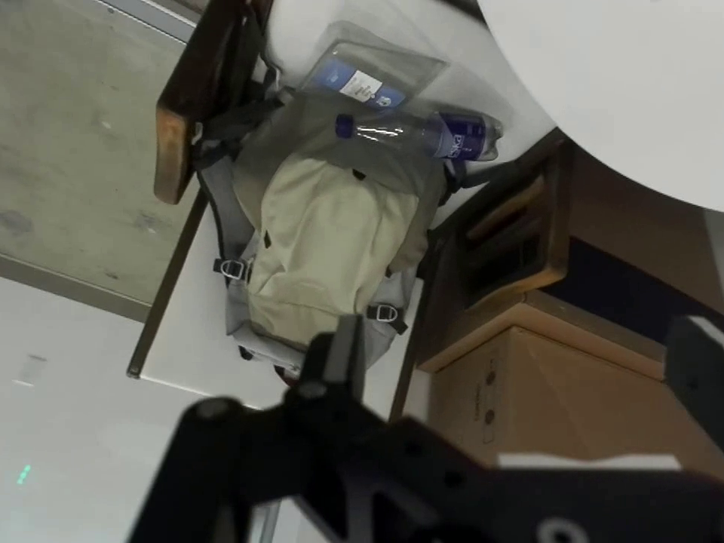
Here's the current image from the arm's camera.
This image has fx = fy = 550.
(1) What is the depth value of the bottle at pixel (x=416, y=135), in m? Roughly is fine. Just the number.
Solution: 0.76
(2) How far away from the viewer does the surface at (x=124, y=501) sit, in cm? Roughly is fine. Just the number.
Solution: 245
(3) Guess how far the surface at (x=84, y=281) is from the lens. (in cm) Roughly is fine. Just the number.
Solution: 290
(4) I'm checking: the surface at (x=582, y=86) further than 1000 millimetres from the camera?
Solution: No.
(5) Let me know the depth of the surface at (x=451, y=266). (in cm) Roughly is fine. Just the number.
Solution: 103
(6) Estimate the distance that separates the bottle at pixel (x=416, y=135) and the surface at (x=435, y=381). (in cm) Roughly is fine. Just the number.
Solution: 57
